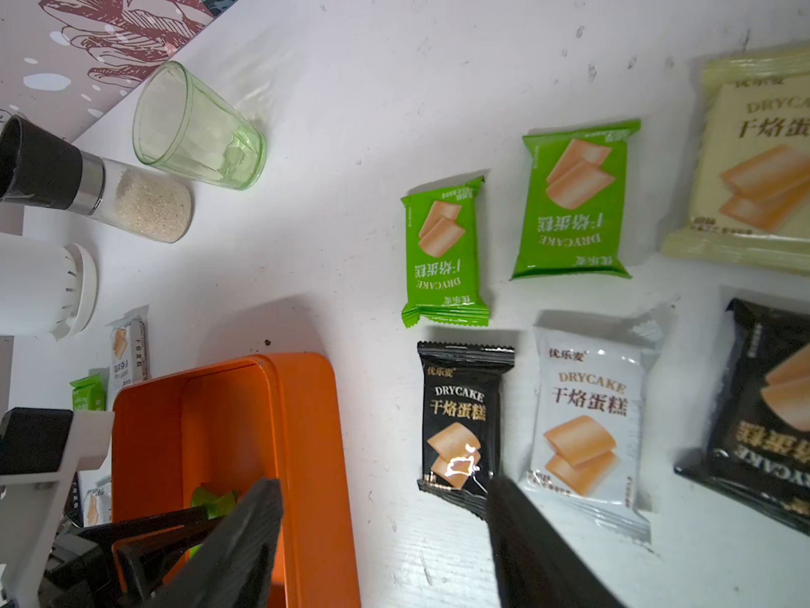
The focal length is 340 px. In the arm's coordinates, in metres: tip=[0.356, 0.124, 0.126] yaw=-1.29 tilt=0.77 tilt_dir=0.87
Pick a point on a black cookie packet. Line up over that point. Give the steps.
Black cookie packet: pixel (461, 368)
Going straight down, the gripper lands at: (471, 430)
Offset right in the picture ≈ -0.004 m
Offset up in the picture ≈ 0.030 m
Picture right, in the arm's axes = (cos(yaw), sin(yaw)) = (cos(-1.29), sin(-1.29)) = (0.277, -0.961)
Picture up, in the arm's axes = (-sin(yaw), cos(yaw)) = (0.961, 0.277)
Move = offset right × picture right + offset up × picture up = -0.004 × (0.277, -0.961) + 0.030 × (0.961, 0.277) = (0.028, 0.012) m
New position = tip + move = (0.356, 0.124) + (0.028, 0.012) = (0.384, 0.136) m
Length of the move = √(0.028² + 0.012²) = 0.030 m
Already lined up (within 0.02 m)? 0.030 ≥ 0.02, so no
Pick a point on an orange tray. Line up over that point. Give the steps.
Orange tray: pixel (232, 423)
Going straight down, the gripper lands at: (471, 430)
Offset right in the picture ≈ -0.206 m
Offset up in the picture ≈ -0.017 m (measured in the arm's xy plane; from this camera angle, the point appears above the landing spot)
Picture right, in the arm's axes = (cos(yaw), sin(yaw)) = (cos(-1.29), sin(-1.29)) = (0.277, -0.961)
Picture up, in the arm's axes = (-sin(yaw), cos(yaw)) = (0.961, 0.277)
Move = offset right × picture right + offset up × picture up = -0.206 × (0.277, -0.961) + (-0.017) × (0.961, 0.277) = (-0.073, 0.193) m
New position = tip + move = (0.356, 0.124) + (-0.073, 0.193) = (0.283, 0.317) m
Length of the move = √((-0.073)² + 0.193²) = 0.206 m
Already lined up (within 0.02 m)? 0.206 ≥ 0.02, so no
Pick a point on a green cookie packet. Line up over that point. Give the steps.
Green cookie packet: pixel (576, 188)
Going straight down, the gripper lands at: (471, 430)
Offset right in the picture ≈ 0.057 m
Offset up in the picture ≈ 0.115 m
Picture right, in the arm's axes = (cos(yaw), sin(yaw)) = (cos(-1.29), sin(-1.29)) = (0.277, -0.961)
Picture up, in the arm's axes = (-sin(yaw), cos(yaw)) = (0.961, 0.277)
Move = offset right × picture right + offset up × picture up = 0.057 × (0.277, -0.961) + 0.115 × (0.961, 0.277) = (0.126, -0.023) m
New position = tip + move = (0.356, 0.124) + (0.126, -0.023) = (0.482, 0.101) m
Length of the move = √(0.126² + (-0.023)²) = 0.128 m
Already lined up (within 0.02 m)? 0.128 ≥ 0.02, so no
